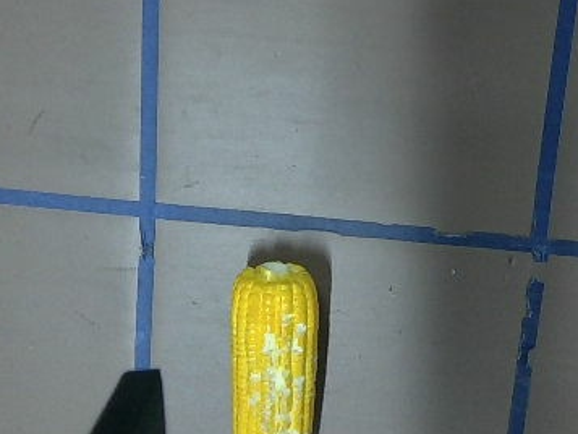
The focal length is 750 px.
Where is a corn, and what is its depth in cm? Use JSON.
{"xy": [276, 292], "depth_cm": 41.4}
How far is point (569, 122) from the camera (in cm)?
43.3
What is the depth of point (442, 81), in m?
0.43
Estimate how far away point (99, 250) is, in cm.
46.3
